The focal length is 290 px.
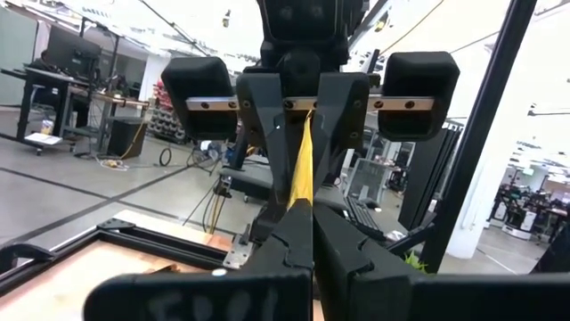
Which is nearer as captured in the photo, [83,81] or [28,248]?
[28,248]

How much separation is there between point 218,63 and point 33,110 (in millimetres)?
4794

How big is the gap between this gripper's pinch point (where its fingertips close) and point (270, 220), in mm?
518

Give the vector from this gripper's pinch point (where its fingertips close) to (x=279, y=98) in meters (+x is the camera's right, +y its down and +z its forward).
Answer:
(-0.015, -0.059, 0.069)

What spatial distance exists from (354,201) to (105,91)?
425.6 centimetres

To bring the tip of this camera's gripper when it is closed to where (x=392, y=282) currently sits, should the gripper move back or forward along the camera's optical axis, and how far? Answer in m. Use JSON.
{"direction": "back", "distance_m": 0.065}

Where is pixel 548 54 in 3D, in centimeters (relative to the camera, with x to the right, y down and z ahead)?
(300.9, -124.9, 329.9)

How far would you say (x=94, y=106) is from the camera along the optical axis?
4059 millimetres

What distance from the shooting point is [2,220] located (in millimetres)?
2040

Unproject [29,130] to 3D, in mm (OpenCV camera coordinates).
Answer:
(-3286, -414, 3637)

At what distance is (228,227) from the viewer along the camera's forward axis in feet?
9.252

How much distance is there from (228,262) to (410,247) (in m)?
0.401

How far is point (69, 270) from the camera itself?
1.681ft

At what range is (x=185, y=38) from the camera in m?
5.143

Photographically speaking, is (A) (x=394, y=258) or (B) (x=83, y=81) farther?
(B) (x=83, y=81)

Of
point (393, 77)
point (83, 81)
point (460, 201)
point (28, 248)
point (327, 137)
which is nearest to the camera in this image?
point (327, 137)

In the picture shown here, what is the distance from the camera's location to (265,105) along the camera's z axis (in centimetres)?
17.7

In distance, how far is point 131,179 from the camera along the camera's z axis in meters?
3.530

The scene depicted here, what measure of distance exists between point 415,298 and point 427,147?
174.72 inches

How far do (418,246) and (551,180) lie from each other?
17.419 ft

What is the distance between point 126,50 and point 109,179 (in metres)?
2.747

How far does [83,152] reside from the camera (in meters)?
3.851

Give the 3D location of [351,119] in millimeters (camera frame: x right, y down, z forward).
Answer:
(41, -28, 185)

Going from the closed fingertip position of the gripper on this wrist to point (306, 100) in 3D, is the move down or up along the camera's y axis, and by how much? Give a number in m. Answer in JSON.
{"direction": "up", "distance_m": 0.062}

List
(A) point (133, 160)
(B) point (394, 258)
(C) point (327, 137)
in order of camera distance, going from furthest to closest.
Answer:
(A) point (133, 160), (C) point (327, 137), (B) point (394, 258)

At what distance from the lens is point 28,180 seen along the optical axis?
107.78 inches

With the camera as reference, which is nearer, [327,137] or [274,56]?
[327,137]
